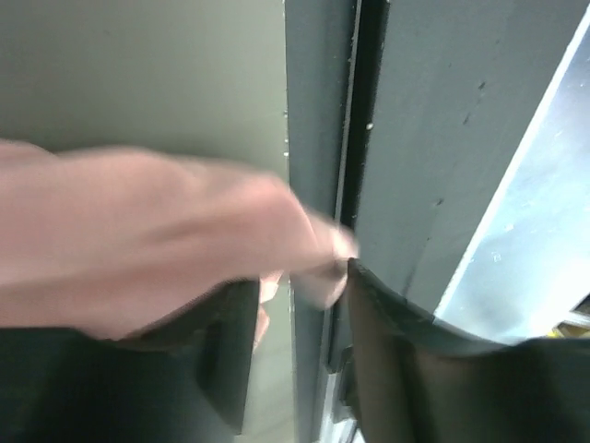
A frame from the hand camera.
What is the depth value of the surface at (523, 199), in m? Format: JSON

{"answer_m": 0.293}

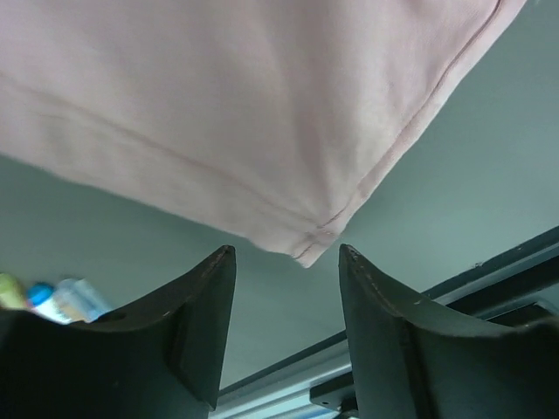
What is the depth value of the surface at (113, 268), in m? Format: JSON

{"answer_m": 0.188}

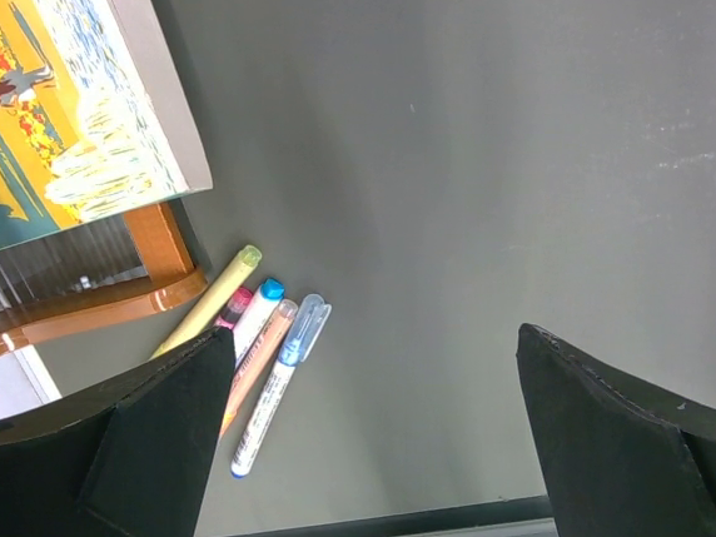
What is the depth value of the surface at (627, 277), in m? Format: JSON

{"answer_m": 0.240}

